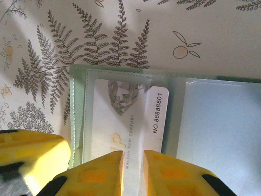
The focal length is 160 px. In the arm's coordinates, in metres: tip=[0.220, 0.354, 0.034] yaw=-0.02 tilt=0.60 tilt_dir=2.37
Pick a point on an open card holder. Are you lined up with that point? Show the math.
Open card holder: pixel (220, 130)
Spot straight below the gripper: (140, 152)
Error right in the picture ≈ 0.045 m
Error up in the picture ≈ 0.018 m
Picture right, in the arm's axes = (cos(yaw), sin(yaw)) = (cos(-0.02), sin(-0.02)) = (1.000, -0.020)
Picture up, in the arm's axes = (-sin(yaw), cos(yaw)) = (0.020, 1.000)
Move = error right · picture right + error up · picture up = 0.045 · (1.000, -0.020) + 0.018 · (0.020, 1.000) = (0.045, 0.017) m
Goal = tip + move = (0.220, 0.354) + (0.045, 0.017) = (0.265, 0.371) m
Length of the move = √(0.045² + 0.017²) = 0.048 m
Lined up (within 0.02 m)? 0.048 ≥ 0.02, so no
